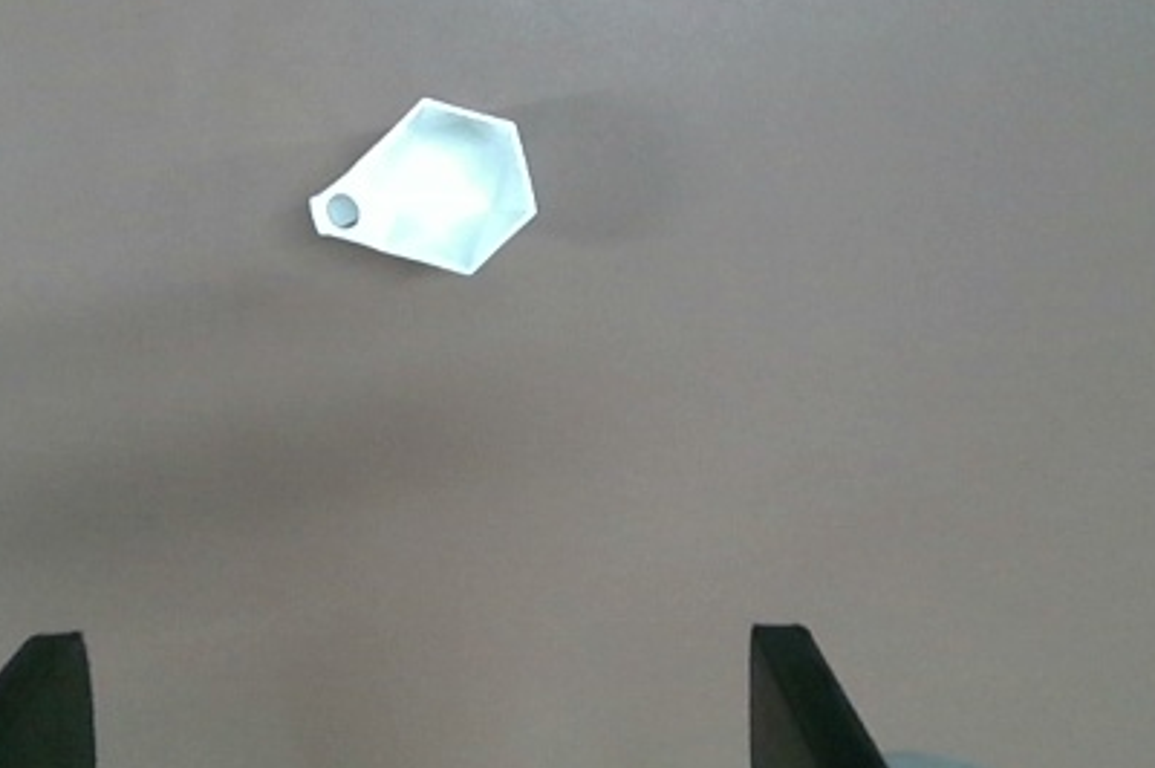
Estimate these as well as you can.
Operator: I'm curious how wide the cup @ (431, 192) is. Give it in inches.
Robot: about 3.8 in
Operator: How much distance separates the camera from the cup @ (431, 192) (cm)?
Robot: about 58.5 cm
